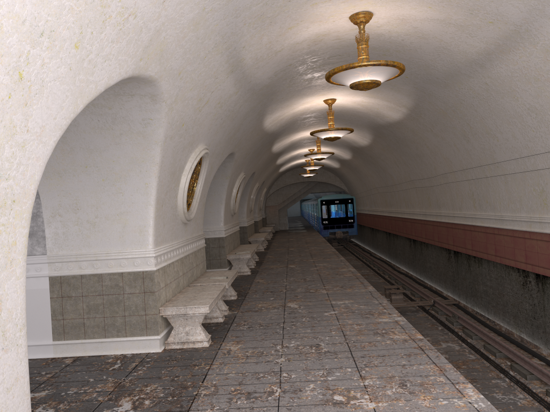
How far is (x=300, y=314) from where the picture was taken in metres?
7.17

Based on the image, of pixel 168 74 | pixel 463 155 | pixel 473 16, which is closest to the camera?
pixel 168 74

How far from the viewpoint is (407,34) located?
665 cm

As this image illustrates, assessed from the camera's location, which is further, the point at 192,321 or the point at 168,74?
the point at 192,321

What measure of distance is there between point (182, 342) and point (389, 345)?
2.44 metres

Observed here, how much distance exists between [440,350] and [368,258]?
12.4m

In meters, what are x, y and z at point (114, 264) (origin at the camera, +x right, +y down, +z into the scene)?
(-1.92, 0.70, 5.70)

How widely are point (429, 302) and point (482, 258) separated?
6.43 feet

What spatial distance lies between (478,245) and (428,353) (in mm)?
5806

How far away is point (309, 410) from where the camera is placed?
3799mm

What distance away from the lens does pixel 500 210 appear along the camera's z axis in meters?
8.88

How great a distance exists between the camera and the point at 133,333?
5.69m

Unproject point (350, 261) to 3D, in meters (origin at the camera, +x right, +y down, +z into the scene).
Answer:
(3.51, 2.59, 22.17)

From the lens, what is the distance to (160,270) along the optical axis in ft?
19.4

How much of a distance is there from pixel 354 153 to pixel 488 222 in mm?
9737

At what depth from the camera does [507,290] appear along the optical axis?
9.08 meters

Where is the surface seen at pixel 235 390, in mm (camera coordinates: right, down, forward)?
(-358, 1674, 4321)

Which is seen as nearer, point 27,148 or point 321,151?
point 27,148

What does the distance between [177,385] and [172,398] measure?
1.05 feet

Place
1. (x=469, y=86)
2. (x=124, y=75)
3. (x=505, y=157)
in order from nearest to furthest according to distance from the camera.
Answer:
(x=124, y=75)
(x=469, y=86)
(x=505, y=157)

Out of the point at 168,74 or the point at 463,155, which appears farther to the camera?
the point at 463,155

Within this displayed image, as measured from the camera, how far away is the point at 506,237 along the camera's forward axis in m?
8.76

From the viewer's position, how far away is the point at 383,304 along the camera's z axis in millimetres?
7477
